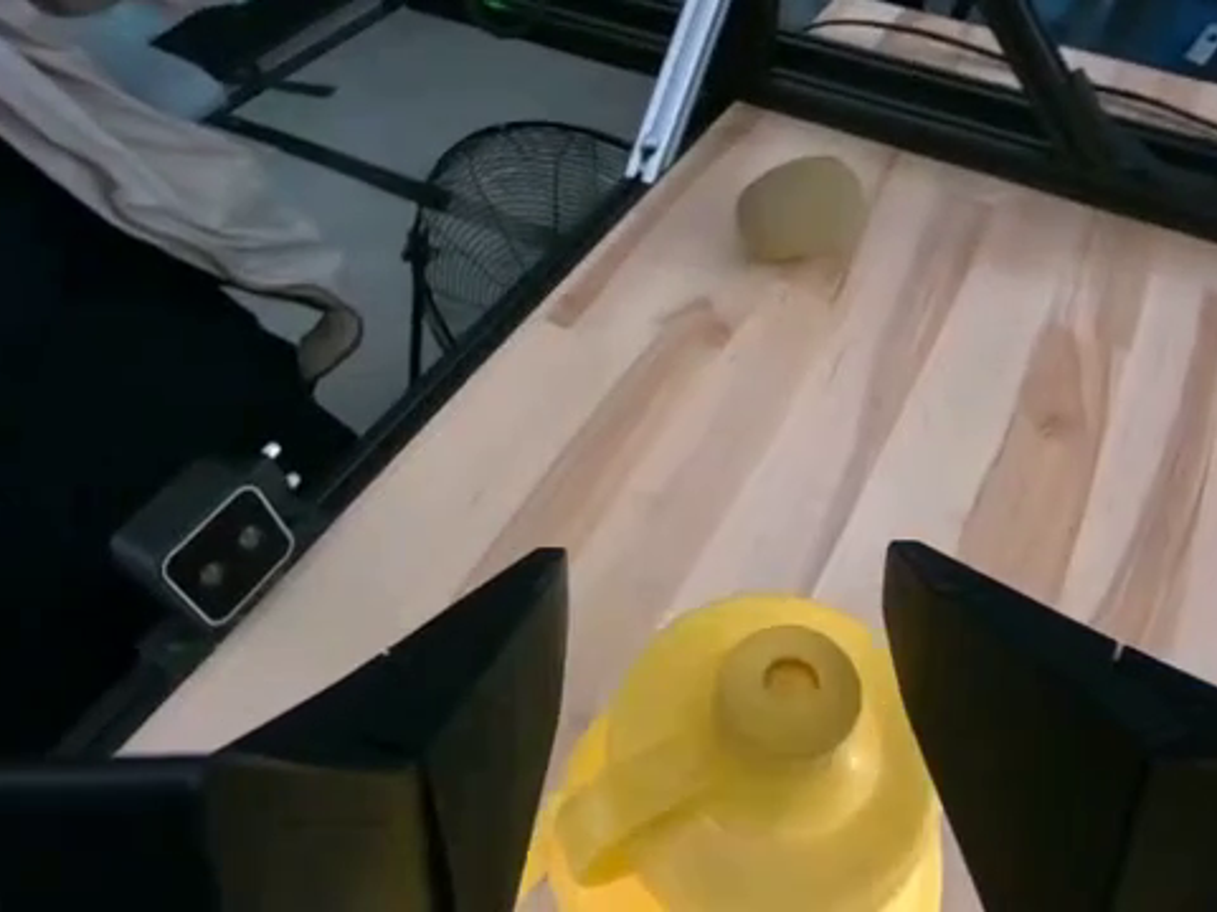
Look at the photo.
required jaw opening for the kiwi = 6 cm.
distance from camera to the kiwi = 42 cm.
